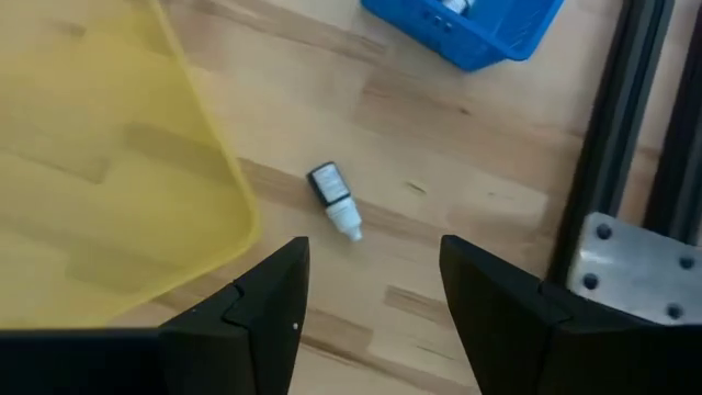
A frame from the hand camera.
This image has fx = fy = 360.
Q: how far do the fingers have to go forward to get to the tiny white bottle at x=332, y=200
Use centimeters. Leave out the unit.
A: 10.0
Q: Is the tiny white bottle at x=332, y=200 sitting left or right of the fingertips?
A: left
